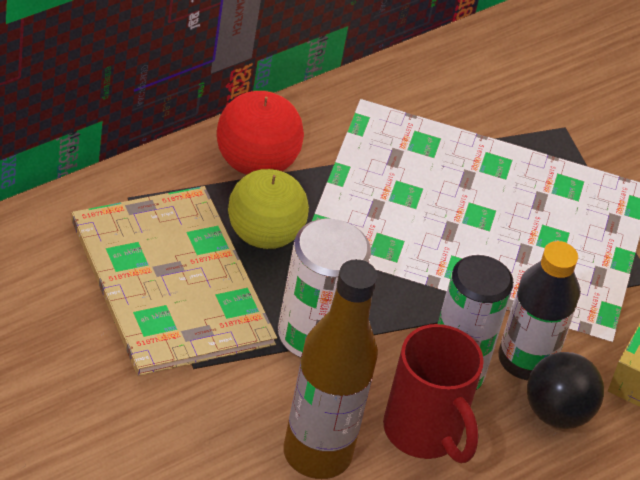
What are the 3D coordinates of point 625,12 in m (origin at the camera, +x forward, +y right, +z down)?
(2.339, 0.320, -0.239)

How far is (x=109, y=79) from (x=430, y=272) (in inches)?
22.16

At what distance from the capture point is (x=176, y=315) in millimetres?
1964

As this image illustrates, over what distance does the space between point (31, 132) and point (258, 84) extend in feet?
1.046

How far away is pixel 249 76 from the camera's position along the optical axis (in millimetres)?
2612

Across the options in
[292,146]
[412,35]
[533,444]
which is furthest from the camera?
[412,35]

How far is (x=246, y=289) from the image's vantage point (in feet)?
6.547

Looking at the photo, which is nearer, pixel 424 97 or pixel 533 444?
pixel 533 444

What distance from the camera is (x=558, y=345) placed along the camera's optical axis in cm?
195.9

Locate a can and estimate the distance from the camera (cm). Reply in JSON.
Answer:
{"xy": [316, 276], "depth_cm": 188.0}

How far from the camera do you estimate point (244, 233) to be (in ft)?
6.605

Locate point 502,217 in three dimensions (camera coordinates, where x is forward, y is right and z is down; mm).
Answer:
(2113, 173, -21)

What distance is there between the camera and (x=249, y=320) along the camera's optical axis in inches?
77.64

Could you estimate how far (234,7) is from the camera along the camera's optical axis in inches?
98.53

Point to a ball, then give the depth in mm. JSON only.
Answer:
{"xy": [565, 390], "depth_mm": 1907}

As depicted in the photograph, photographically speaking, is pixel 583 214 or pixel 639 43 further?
pixel 639 43

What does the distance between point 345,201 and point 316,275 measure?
0.231 m

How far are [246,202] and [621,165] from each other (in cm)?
40.7

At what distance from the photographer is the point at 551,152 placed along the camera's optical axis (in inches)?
85.86
